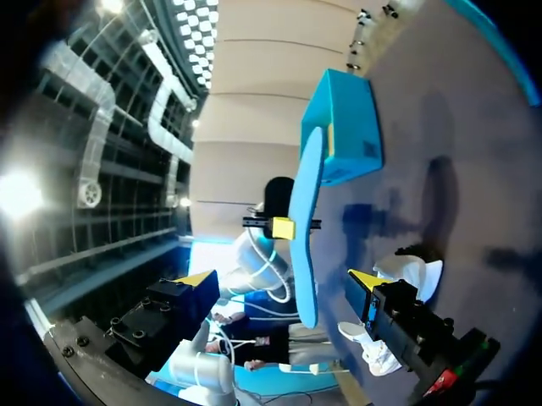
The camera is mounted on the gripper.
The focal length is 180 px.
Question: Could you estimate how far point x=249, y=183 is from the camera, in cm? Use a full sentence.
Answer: The camera is separated from point x=249, y=183 by 188.3 cm.

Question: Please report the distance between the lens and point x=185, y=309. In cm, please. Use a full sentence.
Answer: In this image, the depth of point x=185, y=309 is roughly 6.5 cm.

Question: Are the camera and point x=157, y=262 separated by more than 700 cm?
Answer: no

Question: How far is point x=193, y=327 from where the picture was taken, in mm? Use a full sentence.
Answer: The z-distance from the camera to point x=193, y=327 is 67 mm.

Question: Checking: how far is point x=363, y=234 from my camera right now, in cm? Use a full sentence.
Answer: Point x=363, y=234 appears at a camera distance of 47.2 cm.

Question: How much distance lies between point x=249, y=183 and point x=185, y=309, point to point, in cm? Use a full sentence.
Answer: The actual distance between point x=249, y=183 and point x=185, y=309 is close to 187.1 cm.

